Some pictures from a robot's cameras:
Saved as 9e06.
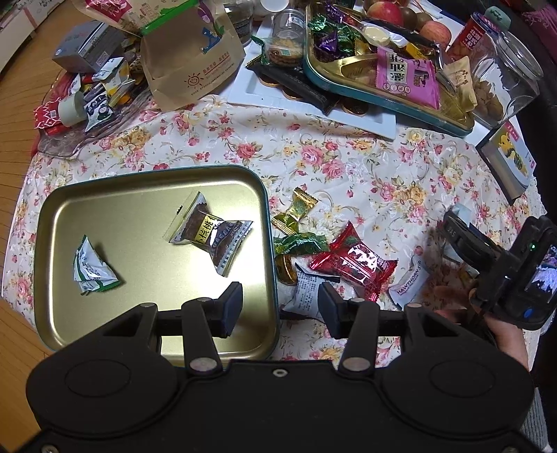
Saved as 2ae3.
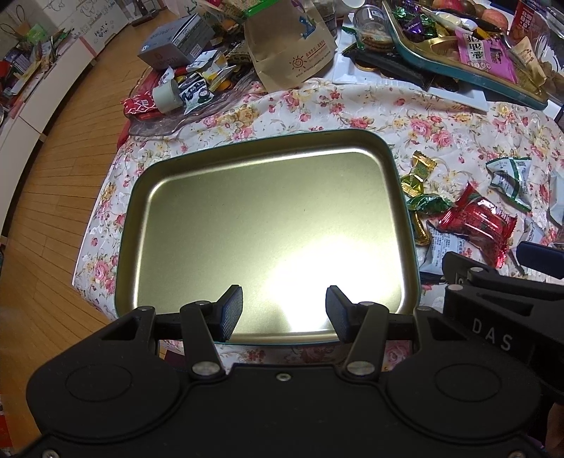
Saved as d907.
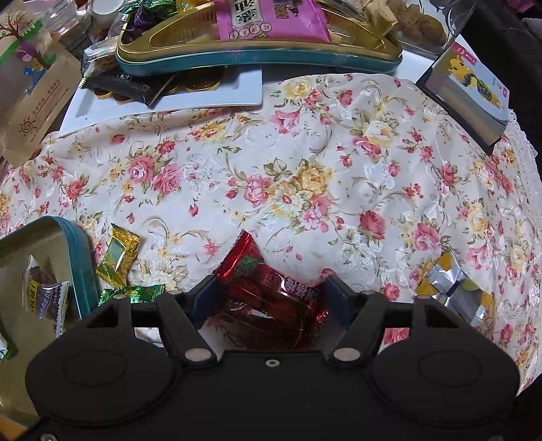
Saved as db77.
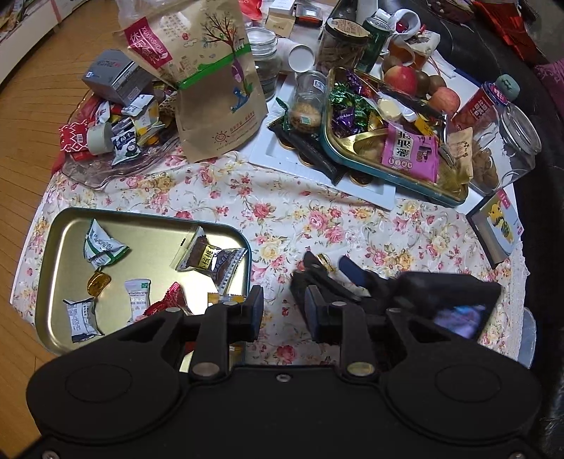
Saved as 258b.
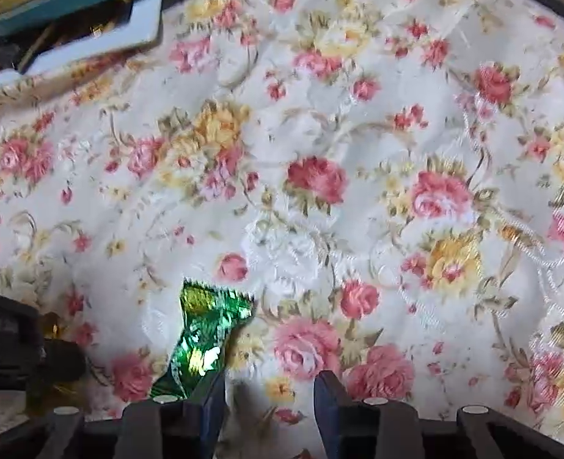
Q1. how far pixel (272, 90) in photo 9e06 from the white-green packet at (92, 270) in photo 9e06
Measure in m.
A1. 0.323

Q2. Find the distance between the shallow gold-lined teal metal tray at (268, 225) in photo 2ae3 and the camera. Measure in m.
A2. 0.275

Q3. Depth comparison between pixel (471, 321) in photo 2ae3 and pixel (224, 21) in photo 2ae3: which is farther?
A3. pixel (224, 21) in photo 2ae3

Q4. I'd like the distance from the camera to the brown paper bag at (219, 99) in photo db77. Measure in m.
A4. 0.313

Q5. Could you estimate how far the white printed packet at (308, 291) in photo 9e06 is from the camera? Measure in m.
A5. 0.252

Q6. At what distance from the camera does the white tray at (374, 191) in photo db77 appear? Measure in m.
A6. 0.396

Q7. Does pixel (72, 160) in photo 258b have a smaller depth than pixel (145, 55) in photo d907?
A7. No.

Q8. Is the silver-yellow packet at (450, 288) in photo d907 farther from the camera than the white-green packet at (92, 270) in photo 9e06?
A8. No.

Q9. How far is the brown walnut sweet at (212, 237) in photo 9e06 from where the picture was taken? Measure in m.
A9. 0.248

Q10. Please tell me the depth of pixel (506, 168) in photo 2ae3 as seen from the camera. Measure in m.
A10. 0.215

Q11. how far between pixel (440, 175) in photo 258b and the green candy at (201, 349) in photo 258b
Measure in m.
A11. 0.131

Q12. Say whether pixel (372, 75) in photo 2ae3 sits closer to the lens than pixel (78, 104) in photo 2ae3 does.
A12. Yes.

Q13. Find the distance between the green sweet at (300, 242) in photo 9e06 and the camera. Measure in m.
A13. 0.265

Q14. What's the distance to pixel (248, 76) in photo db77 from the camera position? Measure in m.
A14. 0.340

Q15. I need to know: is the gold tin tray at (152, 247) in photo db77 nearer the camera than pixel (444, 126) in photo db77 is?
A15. Yes.

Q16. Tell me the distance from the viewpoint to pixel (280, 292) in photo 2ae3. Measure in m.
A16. 0.251

